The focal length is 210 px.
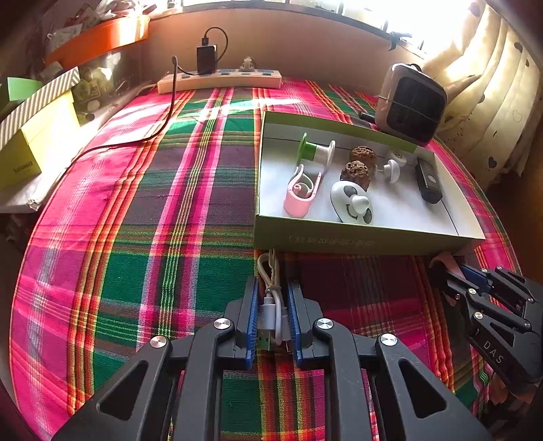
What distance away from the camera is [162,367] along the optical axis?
5.3cm

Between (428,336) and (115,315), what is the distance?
0.750ft

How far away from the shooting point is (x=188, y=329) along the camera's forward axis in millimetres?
108

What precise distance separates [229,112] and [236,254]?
0.722ft

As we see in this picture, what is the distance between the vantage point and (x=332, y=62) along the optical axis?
1.355 feet

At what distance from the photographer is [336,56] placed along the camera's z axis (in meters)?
0.396

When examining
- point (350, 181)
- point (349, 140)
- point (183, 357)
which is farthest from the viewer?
point (349, 140)

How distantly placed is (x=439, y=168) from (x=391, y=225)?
0.478 feet

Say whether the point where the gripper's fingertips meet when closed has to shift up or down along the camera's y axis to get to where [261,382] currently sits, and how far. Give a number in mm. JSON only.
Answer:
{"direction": "down", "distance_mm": 51}

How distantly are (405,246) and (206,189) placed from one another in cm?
16.7

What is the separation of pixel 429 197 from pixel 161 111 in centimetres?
39.2

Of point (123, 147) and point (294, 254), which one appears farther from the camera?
point (123, 147)

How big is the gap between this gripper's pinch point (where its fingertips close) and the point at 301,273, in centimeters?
2.2

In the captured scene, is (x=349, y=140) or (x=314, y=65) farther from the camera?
(x=314, y=65)

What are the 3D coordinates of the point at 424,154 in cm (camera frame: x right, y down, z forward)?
(20.9, -10.4, 21.6)

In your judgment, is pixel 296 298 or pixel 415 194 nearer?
pixel 296 298

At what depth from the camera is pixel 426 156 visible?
0.714ft

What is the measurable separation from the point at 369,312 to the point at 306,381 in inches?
2.48

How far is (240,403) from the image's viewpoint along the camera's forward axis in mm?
86

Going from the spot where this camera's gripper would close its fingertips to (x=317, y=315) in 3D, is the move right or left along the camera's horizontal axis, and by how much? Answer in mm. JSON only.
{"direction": "right", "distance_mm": 20}

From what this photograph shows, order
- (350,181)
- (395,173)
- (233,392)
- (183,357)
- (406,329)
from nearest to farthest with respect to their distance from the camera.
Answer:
(183,357) → (233,392) → (406,329) → (350,181) → (395,173)

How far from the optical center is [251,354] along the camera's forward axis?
0.069 meters

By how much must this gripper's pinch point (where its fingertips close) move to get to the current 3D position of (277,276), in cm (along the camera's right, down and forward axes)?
(0.4, -0.7, -0.6)

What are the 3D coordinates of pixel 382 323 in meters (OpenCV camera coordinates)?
(0.077, 0.064, 0.120)

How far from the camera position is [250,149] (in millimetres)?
208

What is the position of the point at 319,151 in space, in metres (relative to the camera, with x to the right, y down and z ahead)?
(0.043, -0.071, 0.175)

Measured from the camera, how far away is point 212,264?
5.26 inches
